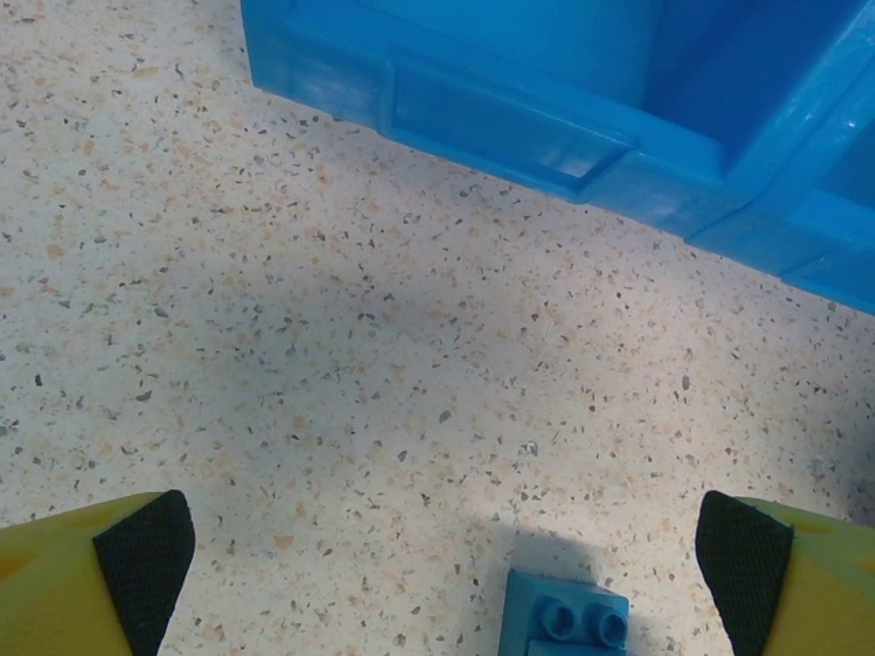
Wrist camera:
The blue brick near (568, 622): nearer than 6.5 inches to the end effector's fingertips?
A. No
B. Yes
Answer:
B
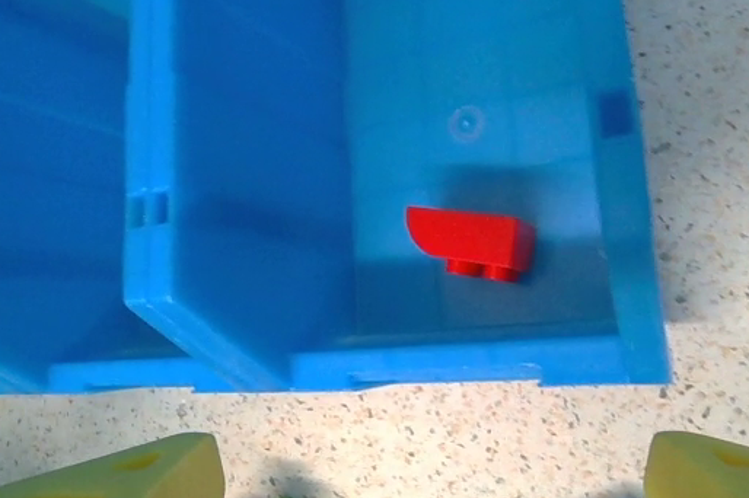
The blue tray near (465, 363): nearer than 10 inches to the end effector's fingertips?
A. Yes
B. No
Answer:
A
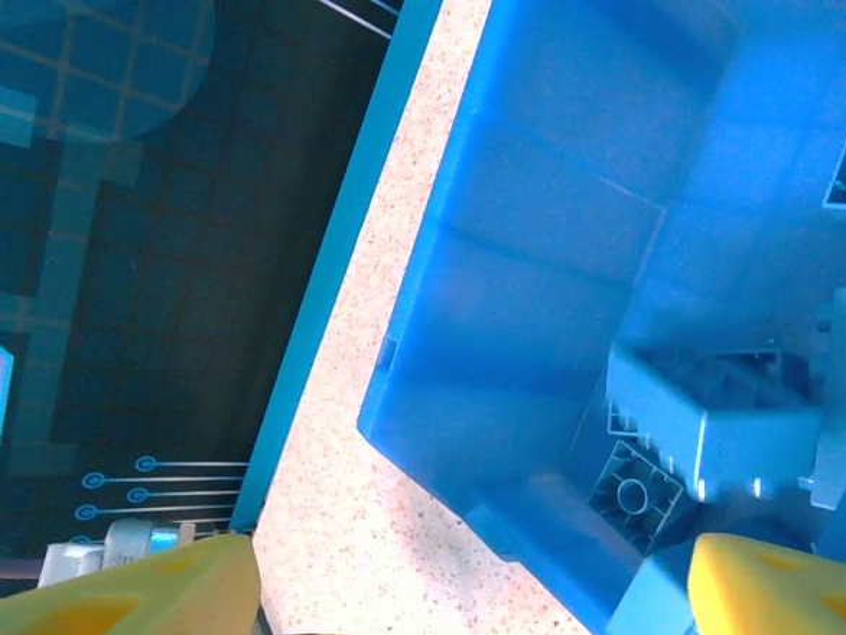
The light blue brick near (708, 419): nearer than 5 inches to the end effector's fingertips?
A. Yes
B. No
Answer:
A
